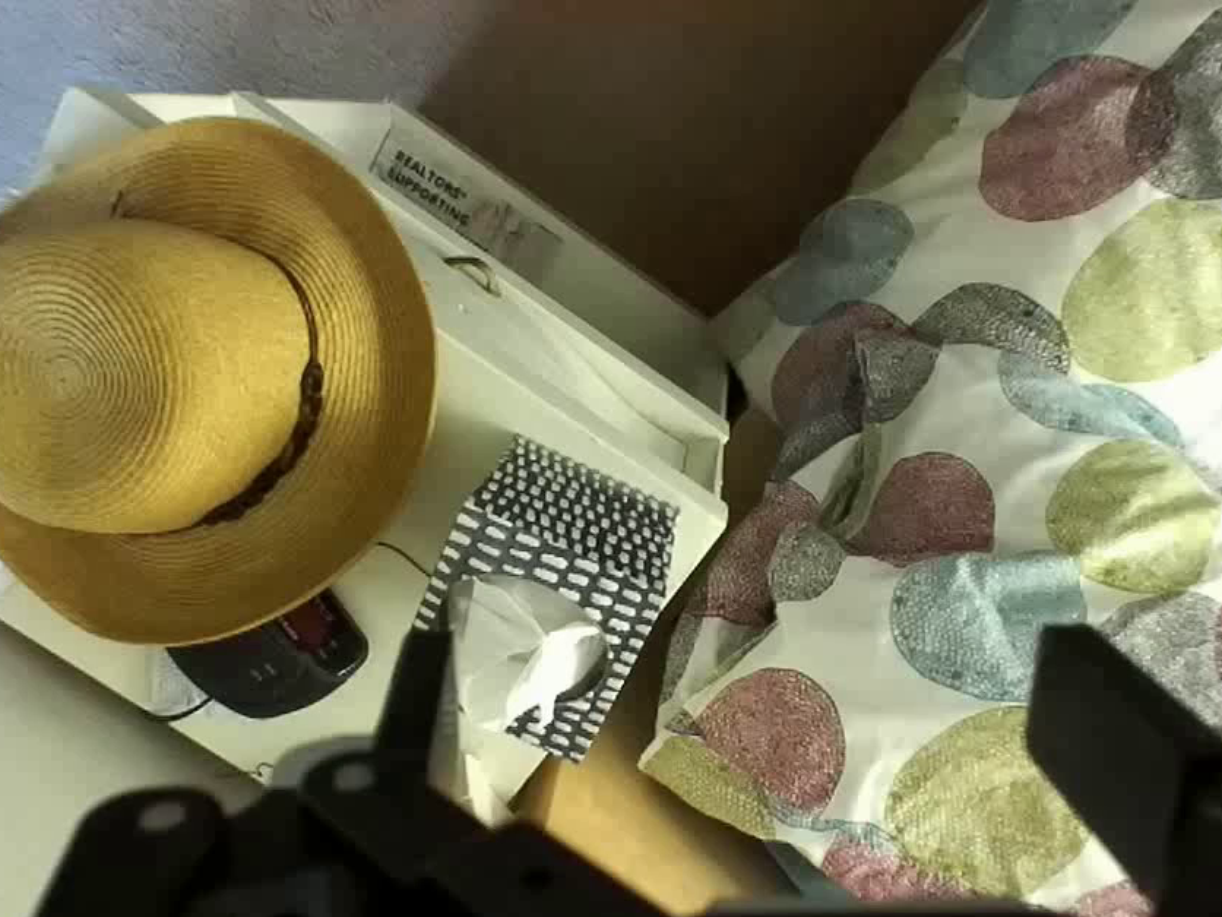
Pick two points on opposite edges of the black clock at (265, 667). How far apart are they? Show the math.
Physical size ≈ 11.6 cm
Edge pixels: (201, 691), (362, 632)
Size in the image = √((362 − 201)² + (691 − 632)²) = 171 px
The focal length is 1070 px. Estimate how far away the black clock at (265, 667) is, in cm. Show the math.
Distance = focal length × physical size ÷ size in the image = 1070 × 11.6 ÷ 171 = 72.6 cm
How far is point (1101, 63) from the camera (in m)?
0.855
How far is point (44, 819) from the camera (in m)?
0.685
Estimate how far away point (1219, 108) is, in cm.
80.9
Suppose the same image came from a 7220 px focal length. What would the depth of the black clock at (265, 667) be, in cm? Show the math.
Distance = focal length × physical size ÷ size in the image = 7220 × 11.6 ÷ 171 = 489.8 cm
